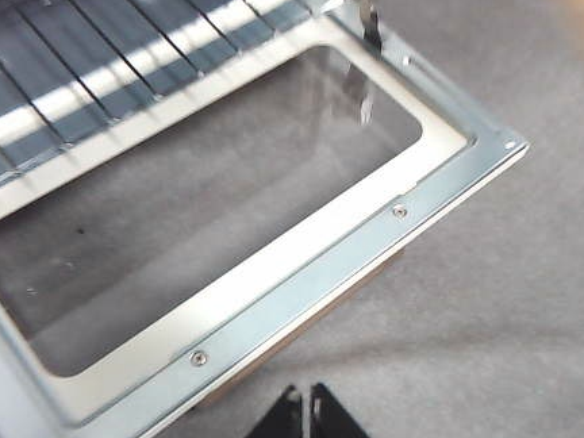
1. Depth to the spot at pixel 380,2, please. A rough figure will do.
45 cm
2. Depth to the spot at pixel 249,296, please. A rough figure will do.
28 cm
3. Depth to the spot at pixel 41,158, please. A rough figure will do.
30 cm
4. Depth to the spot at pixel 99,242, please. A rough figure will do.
33 cm
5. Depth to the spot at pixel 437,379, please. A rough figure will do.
30 cm
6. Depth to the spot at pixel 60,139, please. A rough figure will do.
31 cm
